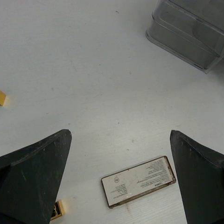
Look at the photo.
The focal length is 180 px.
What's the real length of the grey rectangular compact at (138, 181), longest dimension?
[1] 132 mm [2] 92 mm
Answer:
[1]
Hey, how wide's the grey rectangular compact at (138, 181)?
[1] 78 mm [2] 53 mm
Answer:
[2]
